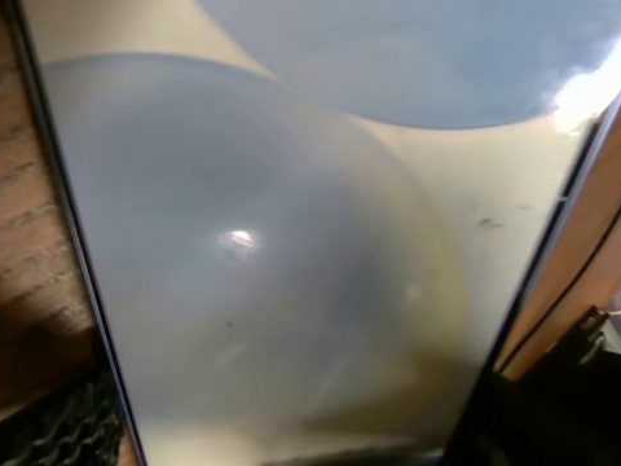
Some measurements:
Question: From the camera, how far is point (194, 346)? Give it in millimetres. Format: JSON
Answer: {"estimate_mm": 85}

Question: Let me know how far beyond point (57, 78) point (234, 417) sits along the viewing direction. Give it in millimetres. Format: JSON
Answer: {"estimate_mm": 37}

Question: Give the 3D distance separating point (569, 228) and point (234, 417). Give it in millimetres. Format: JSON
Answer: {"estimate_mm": 256}

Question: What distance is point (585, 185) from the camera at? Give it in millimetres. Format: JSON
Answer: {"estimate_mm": 240}

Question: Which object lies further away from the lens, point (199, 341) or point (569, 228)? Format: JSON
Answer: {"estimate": "point (569, 228)"}

